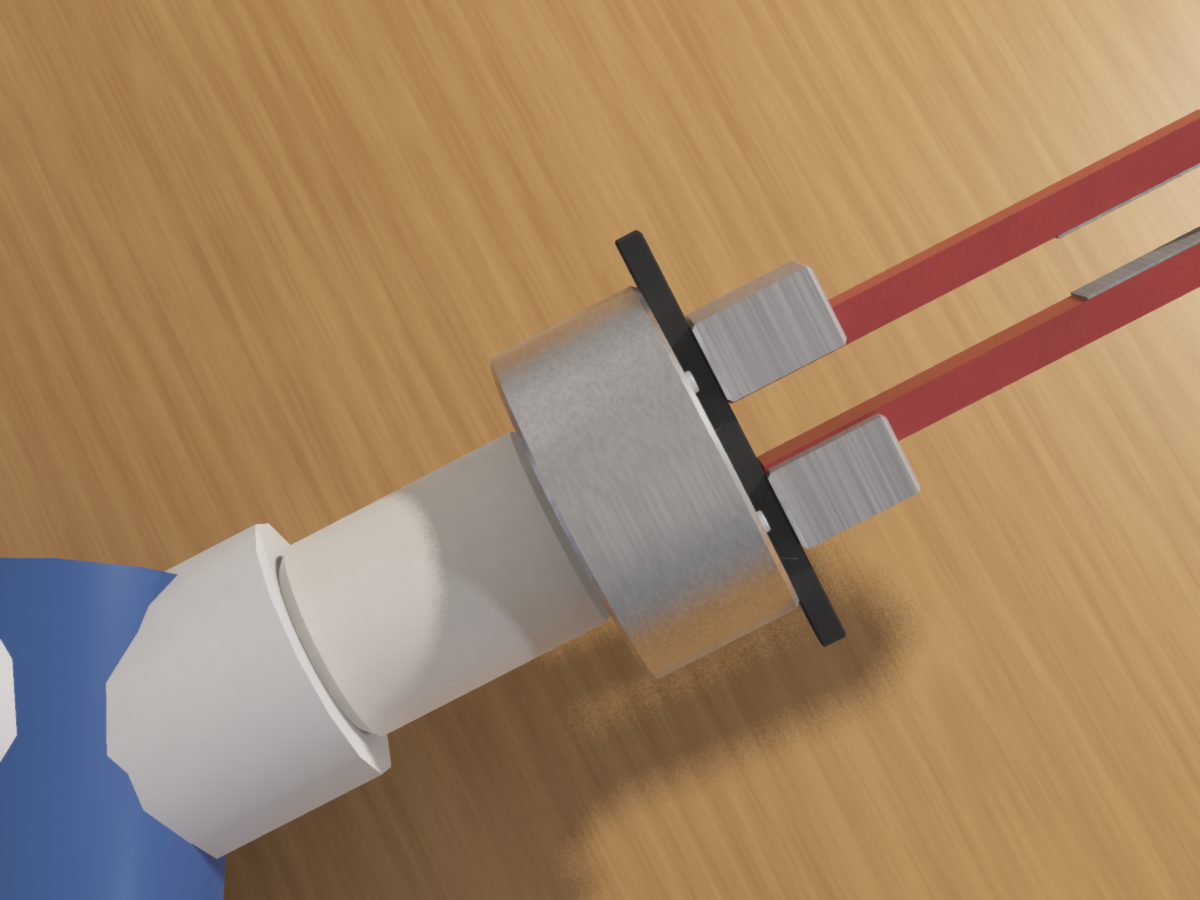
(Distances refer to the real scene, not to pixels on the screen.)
(1) For the log: distance between the spot at pixel (886,322) and the spot at pixel (84,786)? Round it.
Solution: Roughly 8in.
(2) For the log: distance between the spot at pixel (488,433) and the spot at pixel (686,594)? Round it.
Solution: Roughly 6in.
(3) For the log: distance between the spot at pixel (244,693) and the spot at pixel (88,255)? Round it.
Solution: Roughly 7in.
(4) At what distance from the camera does the spot at pixel (886,322) appear? Round it.
Solution: Roughly 18in.
